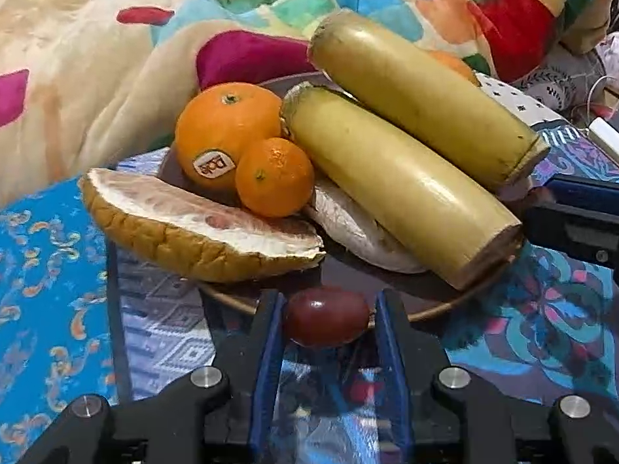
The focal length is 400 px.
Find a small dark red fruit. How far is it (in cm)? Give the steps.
Pixel: (327, 316)
Endpoints: (327, 286), (327, 347)
Apparent size = 347 - 286 = 61 px
Real size ~ 1.8 cm
Depth = focal length * real size / apparent size = 400 * 1.8 / 61 = 11.8 cm
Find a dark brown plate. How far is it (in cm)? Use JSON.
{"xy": [417, 308], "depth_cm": 13.9}
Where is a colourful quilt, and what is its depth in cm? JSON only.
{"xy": [267, 0], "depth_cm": 53.1}
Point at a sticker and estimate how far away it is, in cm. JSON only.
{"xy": [213, 165], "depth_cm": 17.5}
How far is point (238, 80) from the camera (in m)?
0.369
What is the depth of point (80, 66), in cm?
37.3
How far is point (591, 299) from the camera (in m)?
0.163
